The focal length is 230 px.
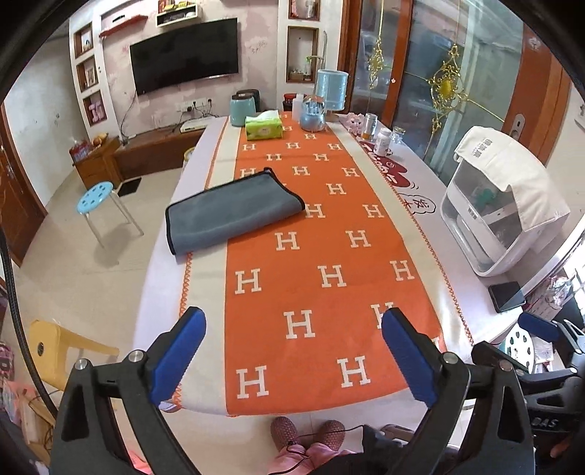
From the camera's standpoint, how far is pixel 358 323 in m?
0.349

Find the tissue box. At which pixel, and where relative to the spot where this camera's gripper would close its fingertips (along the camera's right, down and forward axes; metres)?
(264, 126), offset (-0.096, -0.473, 0.599)

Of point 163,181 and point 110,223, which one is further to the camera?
point 163,181

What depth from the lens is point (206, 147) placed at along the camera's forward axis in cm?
73.4

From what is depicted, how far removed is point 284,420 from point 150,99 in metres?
2.905

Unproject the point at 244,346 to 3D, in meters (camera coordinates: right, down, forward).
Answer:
(-0.072, 0.153, 0.318)

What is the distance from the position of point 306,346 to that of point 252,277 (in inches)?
6.13

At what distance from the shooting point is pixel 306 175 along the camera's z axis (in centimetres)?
61.5

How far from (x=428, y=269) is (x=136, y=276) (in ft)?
5.145

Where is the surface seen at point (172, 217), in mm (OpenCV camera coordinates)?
(-277, -71, 473)

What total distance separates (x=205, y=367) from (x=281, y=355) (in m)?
0.120

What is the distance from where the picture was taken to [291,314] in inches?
14.09

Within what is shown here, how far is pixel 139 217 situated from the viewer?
1.585 meters

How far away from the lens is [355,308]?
36.6 cm

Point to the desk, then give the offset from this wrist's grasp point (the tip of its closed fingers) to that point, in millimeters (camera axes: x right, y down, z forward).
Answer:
(472, 292), offset (413, 69, 252)

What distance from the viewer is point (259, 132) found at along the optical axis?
743mm

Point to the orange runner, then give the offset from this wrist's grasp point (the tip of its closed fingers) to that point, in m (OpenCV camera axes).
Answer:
[311,256], offset (0.039, -0.018, 0.304)

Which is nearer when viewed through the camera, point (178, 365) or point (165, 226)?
point (178, 365)

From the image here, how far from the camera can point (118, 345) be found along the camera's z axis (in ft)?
3.082

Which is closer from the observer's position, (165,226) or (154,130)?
(165,226)
